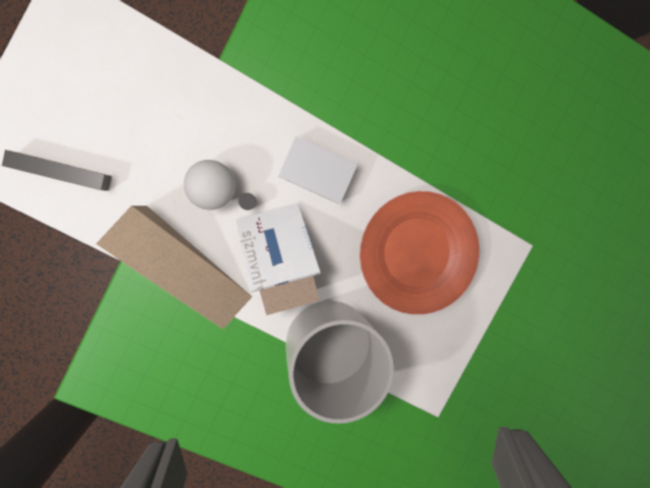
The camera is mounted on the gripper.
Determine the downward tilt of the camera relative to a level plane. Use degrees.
Roughly 81 deg.
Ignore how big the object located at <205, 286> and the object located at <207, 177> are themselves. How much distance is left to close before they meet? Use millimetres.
Roughly 37 millimeters.
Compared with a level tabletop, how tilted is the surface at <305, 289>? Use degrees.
Roughly 0 deg.
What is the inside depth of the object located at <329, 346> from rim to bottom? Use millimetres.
Roughly 85 millimeters.
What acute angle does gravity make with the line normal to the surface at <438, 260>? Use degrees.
Roughly 0 deg.
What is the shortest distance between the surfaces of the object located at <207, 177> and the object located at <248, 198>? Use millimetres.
Roughly 7 millimeters.
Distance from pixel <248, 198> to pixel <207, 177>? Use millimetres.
Roughly 52 millimeters.
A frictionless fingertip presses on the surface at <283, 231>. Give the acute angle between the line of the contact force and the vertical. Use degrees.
Roughly 39 deg.
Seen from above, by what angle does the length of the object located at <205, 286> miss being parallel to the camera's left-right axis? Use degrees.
Roughly 43 deg.
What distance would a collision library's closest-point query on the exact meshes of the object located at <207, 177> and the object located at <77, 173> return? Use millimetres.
Roughly 79 millimeters.
